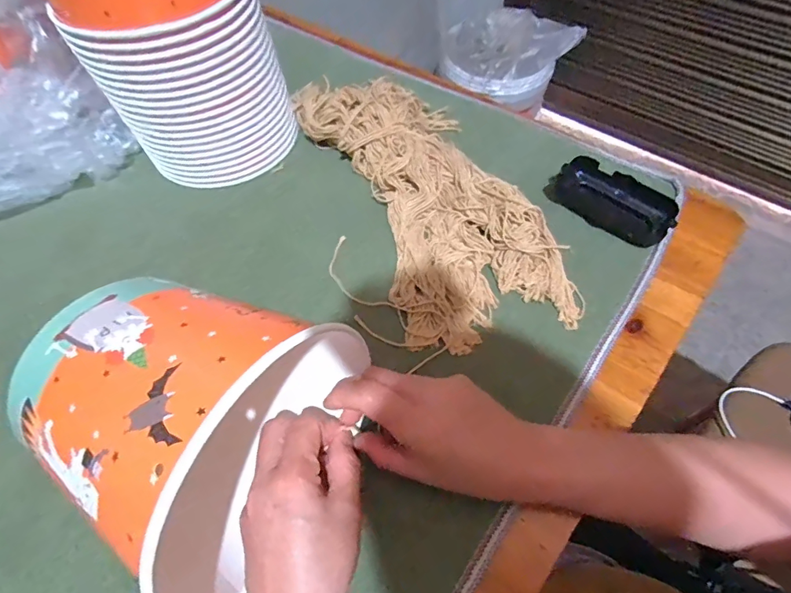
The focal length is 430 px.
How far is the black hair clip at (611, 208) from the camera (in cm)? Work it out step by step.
Edge pixels: (552, 177), (667, 234)
True size ≈ 12.6 cm
Size in pixels = √((667 - 552)² + (234 - 177)²) = 128 px
Depth = focal length · true size / size in pixels = 430 · 12.6 / 128 = 42.3 cm
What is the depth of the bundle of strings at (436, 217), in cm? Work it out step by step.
Edge pixels: (325, 80), (453, 355)
True size ≈ 29.7 cm
Size in pixels = √((453 - 325)² + (355 - 80)²) = 303 px
Depth = focal length · true size / size in pixels = 430 · 29.7 / 303 = 42.1 cm
